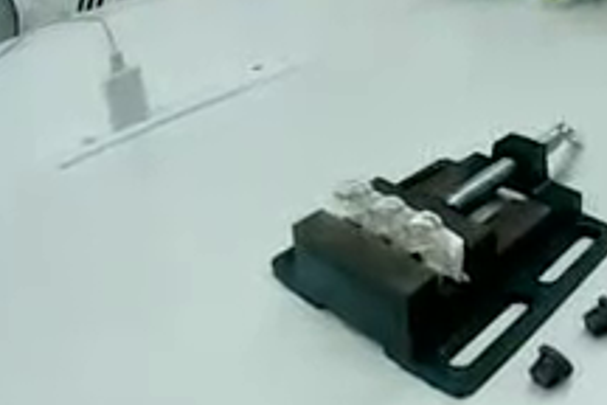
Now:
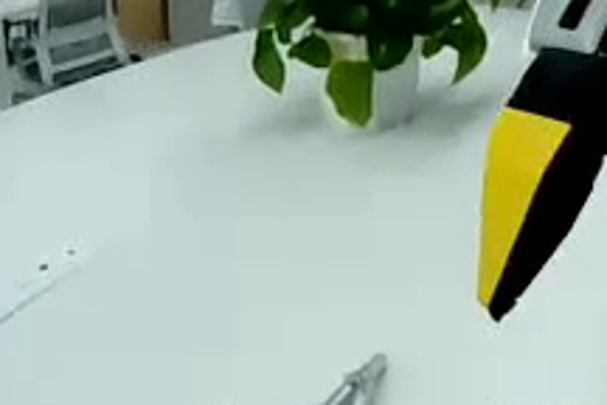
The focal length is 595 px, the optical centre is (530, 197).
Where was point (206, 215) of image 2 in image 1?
[414, 44]
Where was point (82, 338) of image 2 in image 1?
[298, 112]
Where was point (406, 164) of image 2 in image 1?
[596, 28]
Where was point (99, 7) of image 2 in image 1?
out of view
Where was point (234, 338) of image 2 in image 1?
[445, 117]
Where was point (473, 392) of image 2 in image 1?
out of view
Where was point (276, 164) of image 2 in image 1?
[477, 17]
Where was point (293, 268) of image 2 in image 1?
[498, 80]
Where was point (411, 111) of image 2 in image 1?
out of view
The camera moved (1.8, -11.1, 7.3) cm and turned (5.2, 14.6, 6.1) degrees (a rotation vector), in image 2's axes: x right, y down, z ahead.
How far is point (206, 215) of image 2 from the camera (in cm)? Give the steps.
In image 1: (414, 44)
Lens distortion: too large to triangulate
Estimated depth: about 53.6 cm
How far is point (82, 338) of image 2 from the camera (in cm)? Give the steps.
In image 1: (298, 112)
Lens distortion: too large to triangulate
Estimated depth: about 34.6 cm
